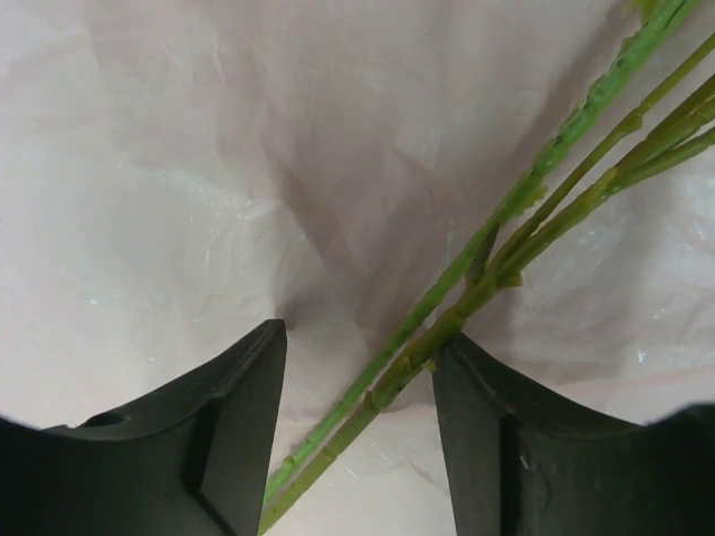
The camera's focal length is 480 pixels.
How far off is pixel 305,34 from whoever took this picture?
A) 2.6 cm
B) 7.5 cm
C) 12.7 cm
D) 4.5 cm
C)
Distance from camera to pixel 329,379: does it exceed 7.2 cm?
A) No
B) Yes
B)
Length of the straight line joining pixel 597,176 and pixel 329,379?
A) 5.6 cm
B) 3.2 cm
C) 17.3 cm
D) 9.8 cm
D)
What's the camera depth reading for pixel 8,221?
A) 14.8 cm
B) 23.8 cm
A)
